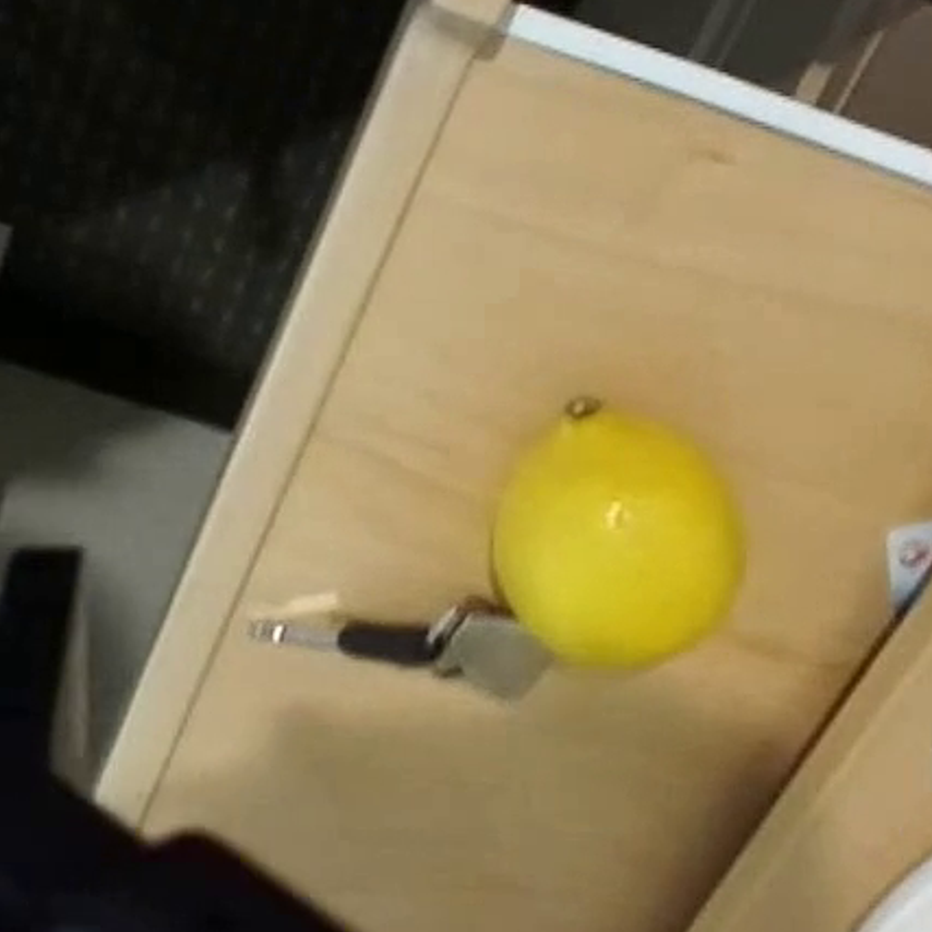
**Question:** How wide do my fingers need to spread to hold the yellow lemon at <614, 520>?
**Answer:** 7.2 cm

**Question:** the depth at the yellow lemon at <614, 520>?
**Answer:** 44.3 cm

